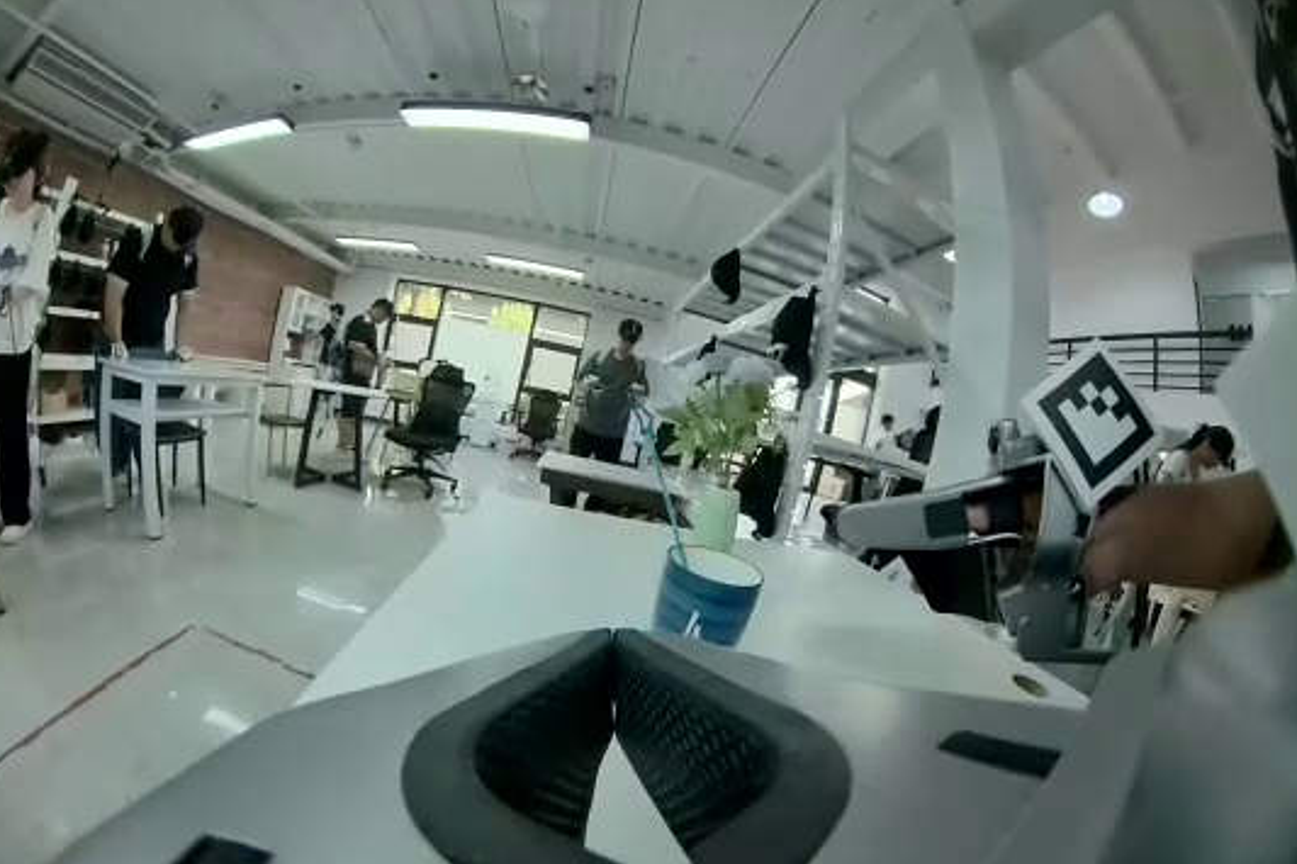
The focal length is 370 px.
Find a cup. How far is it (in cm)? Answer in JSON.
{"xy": [706, 595], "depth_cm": 26.0}
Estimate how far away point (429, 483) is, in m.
3.127
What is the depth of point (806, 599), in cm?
50.8
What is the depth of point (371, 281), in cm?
481.3
